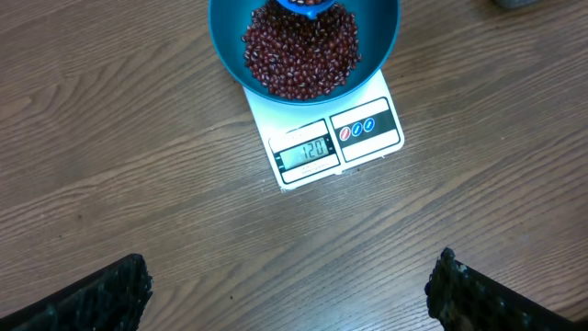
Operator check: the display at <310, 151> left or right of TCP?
Right, that's it.
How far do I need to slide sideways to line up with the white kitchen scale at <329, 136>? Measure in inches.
My estimate is 1.5 inches to the right.
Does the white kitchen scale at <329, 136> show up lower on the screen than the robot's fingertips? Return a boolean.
False.
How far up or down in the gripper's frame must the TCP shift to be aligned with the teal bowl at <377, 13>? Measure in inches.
You'd move 3.1 inches up.
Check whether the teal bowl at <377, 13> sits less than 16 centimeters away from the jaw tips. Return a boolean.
False
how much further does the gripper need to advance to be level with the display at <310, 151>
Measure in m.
0.241 meters forward.
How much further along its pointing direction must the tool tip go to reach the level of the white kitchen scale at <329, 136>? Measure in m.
Looks like 0.247 meters.
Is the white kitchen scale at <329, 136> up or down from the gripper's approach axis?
The gripper should go down.
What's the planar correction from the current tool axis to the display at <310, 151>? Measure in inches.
Move the gripper 0.7 inches to the right and 2.4 inches down.
